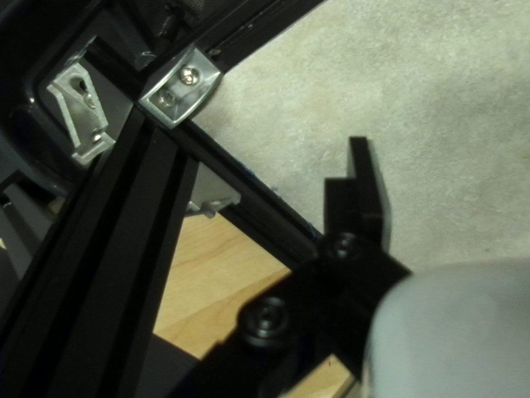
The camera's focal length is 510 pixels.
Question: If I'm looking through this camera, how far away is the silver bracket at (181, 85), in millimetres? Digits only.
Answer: 226

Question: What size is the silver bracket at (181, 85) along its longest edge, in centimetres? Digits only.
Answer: 3

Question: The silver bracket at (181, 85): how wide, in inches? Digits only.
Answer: 1

